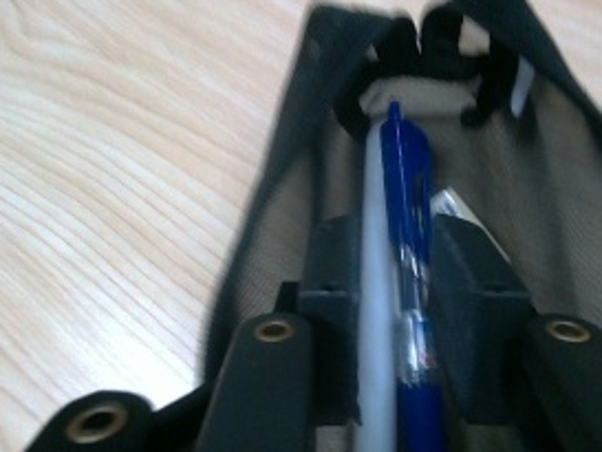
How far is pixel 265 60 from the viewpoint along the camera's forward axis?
0.217m

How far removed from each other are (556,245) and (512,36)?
0.074 m

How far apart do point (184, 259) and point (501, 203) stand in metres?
0.120

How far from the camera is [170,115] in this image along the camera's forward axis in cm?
21.6

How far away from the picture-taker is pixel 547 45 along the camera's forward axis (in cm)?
12.2

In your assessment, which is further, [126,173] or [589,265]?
[126,173]

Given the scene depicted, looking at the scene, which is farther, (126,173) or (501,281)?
(126,173)

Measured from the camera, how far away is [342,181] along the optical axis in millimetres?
182

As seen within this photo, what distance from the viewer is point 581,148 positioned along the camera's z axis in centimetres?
16.5

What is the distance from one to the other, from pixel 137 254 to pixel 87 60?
0.110 metres

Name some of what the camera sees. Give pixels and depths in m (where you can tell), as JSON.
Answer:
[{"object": "black zip pencil case", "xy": [585, 192], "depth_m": 0.162}, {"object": "pale grey pen", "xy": [375, 336]}, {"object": "blue pen", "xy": [409, 179]}]

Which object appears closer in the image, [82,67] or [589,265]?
[589,265]

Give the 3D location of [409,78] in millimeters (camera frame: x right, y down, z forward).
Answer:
(38, -52, 167)

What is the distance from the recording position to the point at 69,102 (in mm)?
233

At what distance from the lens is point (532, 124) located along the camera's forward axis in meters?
0.170

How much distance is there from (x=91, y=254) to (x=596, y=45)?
0.219 metres

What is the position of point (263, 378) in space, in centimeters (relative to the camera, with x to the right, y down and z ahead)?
(-0.5, 2.0, 6.2)

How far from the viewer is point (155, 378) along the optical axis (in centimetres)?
17.1
